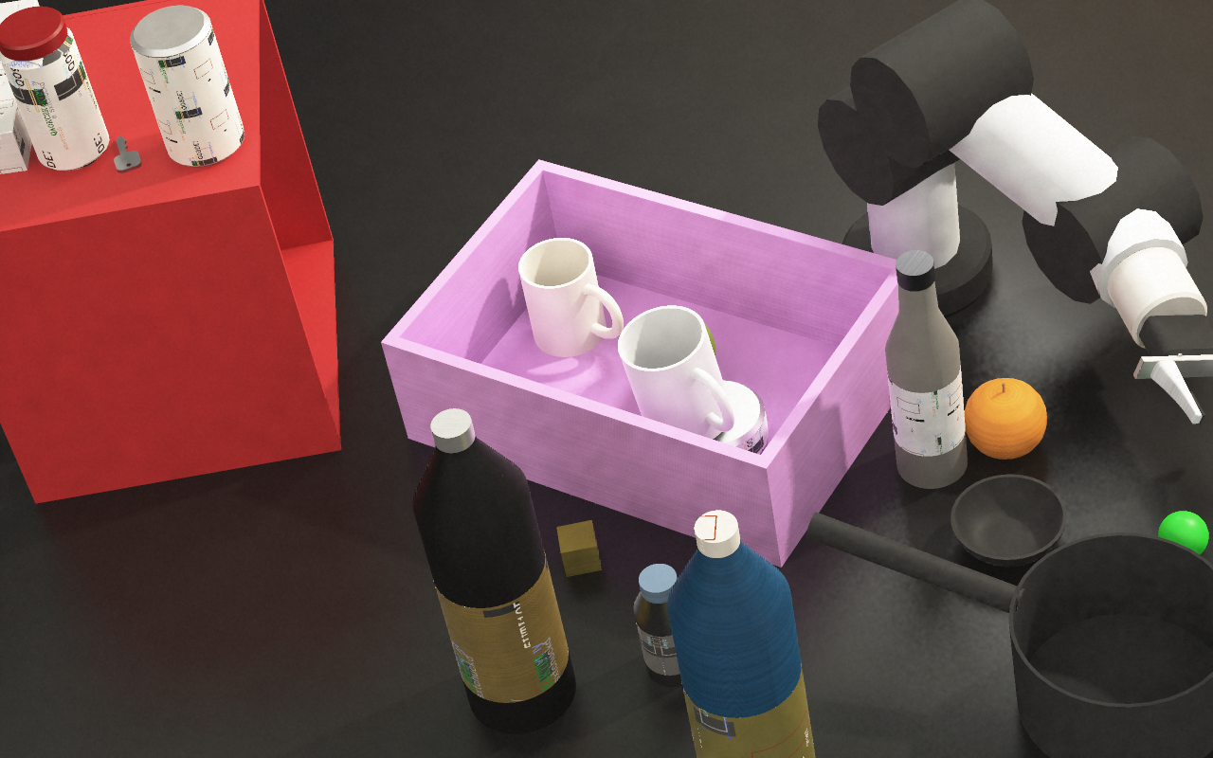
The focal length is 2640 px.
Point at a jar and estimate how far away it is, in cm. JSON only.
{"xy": [52, 89], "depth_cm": 213.6}
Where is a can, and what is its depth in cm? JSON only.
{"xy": [188, 85], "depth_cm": 211.6}
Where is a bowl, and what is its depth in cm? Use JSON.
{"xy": [1008, 519], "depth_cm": 218.7}
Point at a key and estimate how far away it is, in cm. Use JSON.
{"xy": [126, 157], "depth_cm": 219.7}
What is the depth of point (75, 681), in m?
2.216
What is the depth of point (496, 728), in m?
2.110
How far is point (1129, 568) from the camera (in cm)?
206.2
